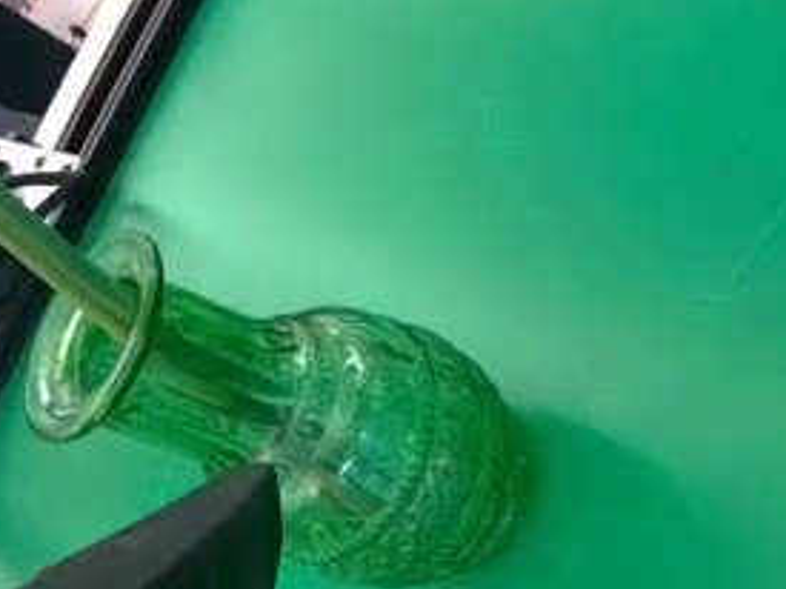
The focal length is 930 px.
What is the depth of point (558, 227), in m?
0.309
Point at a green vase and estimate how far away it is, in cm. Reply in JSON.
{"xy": [330, 393], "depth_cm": 22.6}
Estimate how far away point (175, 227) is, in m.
0.502
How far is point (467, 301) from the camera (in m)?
0.324
